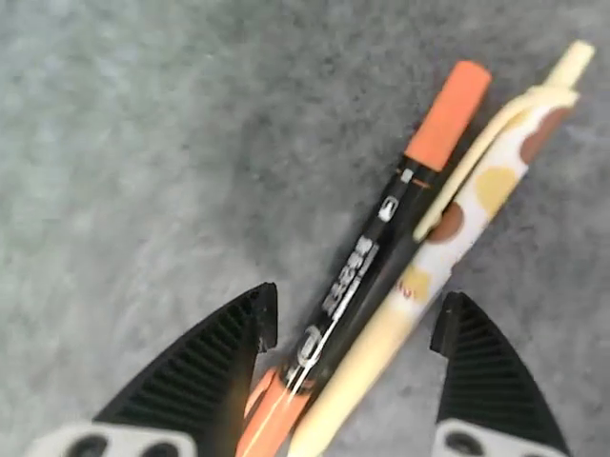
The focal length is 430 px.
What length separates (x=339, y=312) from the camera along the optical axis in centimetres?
12.4

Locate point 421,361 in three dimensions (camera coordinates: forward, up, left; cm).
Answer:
(13.3, -4.1, -3.3)

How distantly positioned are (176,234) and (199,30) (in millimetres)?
59

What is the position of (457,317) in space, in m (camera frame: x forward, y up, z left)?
(0.112, -0.023, -0.038)

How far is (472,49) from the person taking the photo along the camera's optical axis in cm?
10.8

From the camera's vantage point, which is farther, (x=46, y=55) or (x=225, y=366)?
(x=46, y=55)

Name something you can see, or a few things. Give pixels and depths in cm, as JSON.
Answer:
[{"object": "mat", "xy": [142, 142], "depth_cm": 12.6}, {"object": "marker", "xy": [381, 248], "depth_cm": 12.1}]

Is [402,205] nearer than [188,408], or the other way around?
[188,408]

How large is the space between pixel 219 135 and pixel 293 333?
0.07m

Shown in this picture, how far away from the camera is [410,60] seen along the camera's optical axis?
0.364 ft

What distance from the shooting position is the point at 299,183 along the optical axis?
0.404 feet

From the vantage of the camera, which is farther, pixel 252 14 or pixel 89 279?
pixel 89 279

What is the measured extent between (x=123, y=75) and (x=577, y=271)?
0.452ft

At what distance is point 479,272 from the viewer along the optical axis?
4.85 inches

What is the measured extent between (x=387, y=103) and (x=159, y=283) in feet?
0.29

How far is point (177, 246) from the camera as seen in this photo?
13.3 cm

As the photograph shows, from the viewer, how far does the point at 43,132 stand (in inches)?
5.10

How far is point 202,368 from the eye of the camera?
95mm
